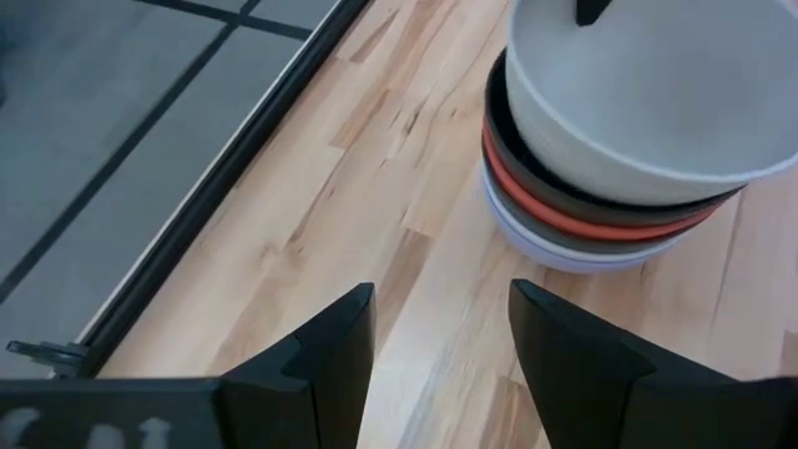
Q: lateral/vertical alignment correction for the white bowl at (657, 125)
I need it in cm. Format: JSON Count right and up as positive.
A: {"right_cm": 14.2, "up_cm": 3.2}
